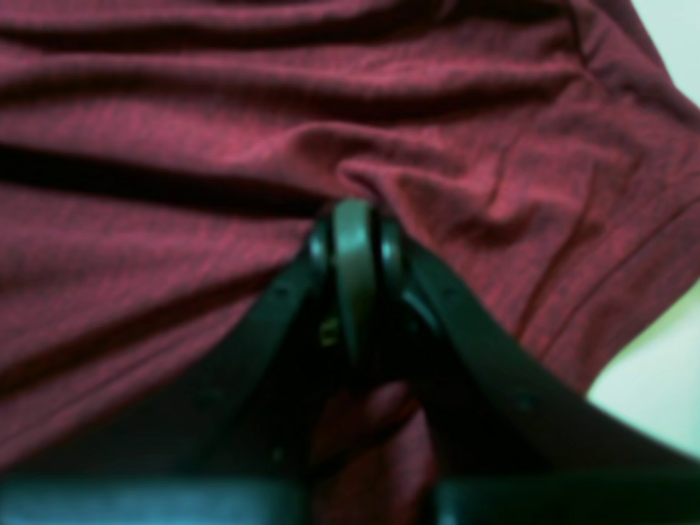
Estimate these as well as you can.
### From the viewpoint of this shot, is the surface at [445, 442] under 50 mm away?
no

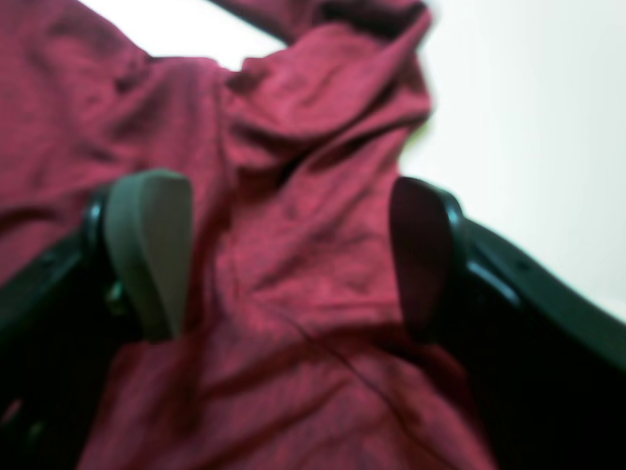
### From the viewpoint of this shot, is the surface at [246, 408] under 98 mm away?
no

